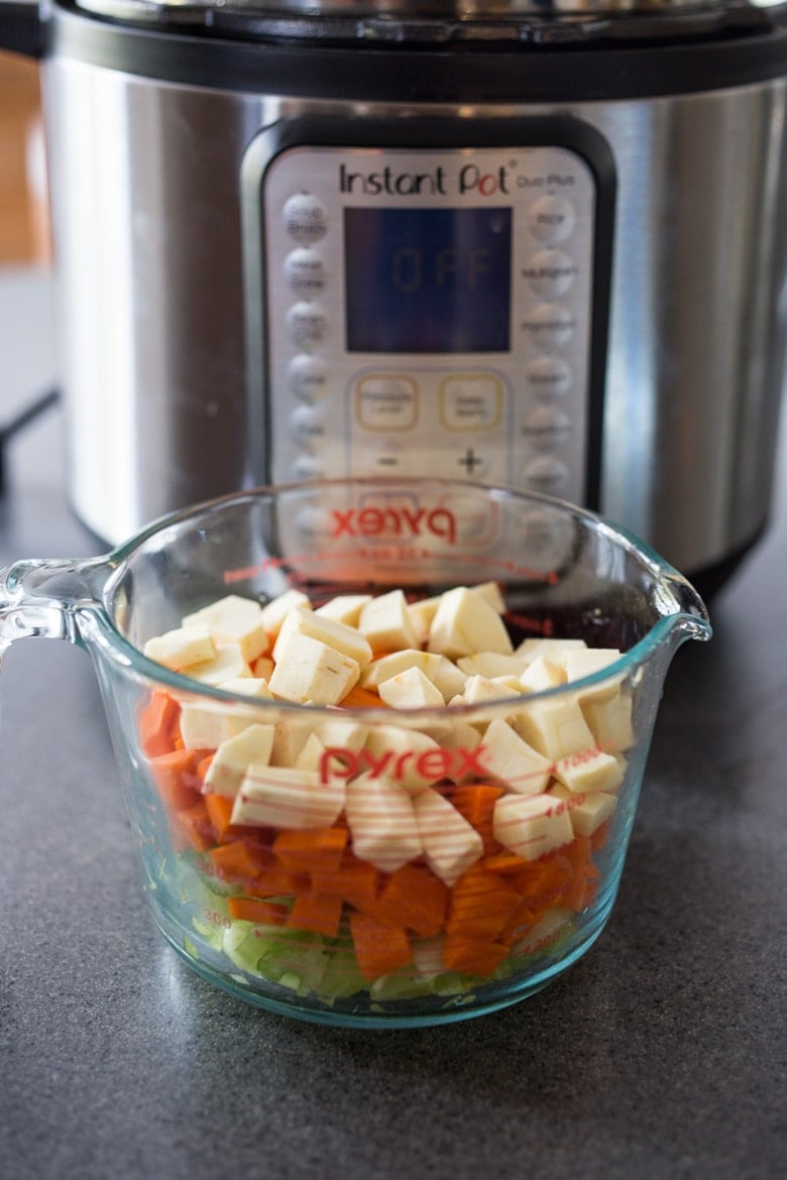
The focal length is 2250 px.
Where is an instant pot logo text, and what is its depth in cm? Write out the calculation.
Location: (425, 182)
Edge pixels: (339, 182), (508, 182)
Size in pixels = 508 - 339 = 169 px
Real size ~ 5.6 cm
Depth = focal length * real size / size in pixels = 2250 * 5.6 / 169 = 74.6 cm
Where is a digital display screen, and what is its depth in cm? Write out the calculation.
Location: (427, 279)
Edge pixels: (345, 278), (510, 281)
Size in pixels = sqrt((510 - 345)**2 + (281 - 278)**2) = 165 px
Real size ~ 5.6 cm
Depth = focal length * real size / size in pixels = 2250 * 5.6 / 165 = 76.4 cm
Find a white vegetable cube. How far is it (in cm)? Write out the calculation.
Location: (287, 798)
Edge pixels: (235, 797), (343, 800)
Size in pixels = sqrt((343 - 235)**2 + (800 - 797)**2) = 108 px
Real size ~ 3.0 cm
Depth = focal length * real size / size in pixels = 2250 * 3.0 / 108 = 62.5 cm
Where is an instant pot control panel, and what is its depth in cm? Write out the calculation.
Location: (427, 303)
Edge pixels: (246, 217), (600, 380)
Size in pixels = sqrt((600 - 246)**2 + (380 - 217)**2) = 390 px
Real size ~ 13.3 cm
Depth = focal length * real size / size in pixels = 2250 * 13.3 / 390 = 76.7 cm
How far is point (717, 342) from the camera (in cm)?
80.7
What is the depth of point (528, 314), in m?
0.771
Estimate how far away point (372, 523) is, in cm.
79.5
